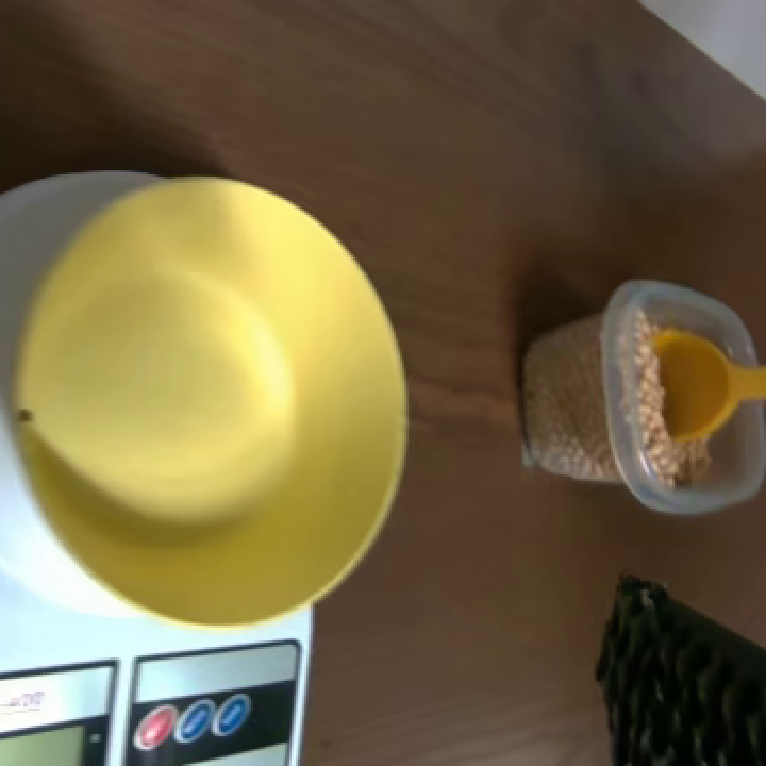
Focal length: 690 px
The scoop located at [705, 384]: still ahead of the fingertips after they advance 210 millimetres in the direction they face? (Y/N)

Y

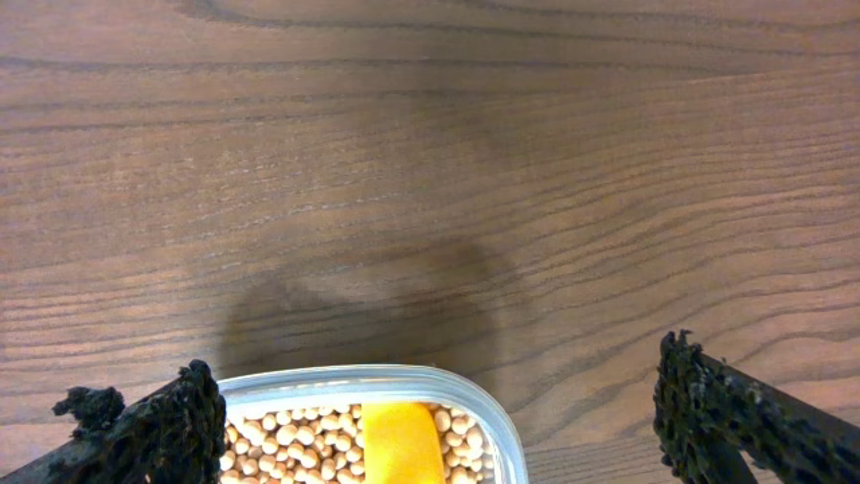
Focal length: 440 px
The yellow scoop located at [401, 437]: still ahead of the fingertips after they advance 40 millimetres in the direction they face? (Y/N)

Y

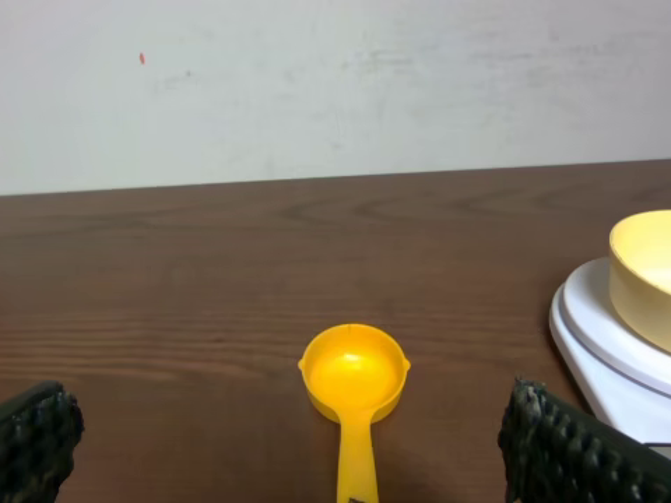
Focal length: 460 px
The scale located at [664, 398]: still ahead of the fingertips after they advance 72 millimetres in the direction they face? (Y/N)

Y

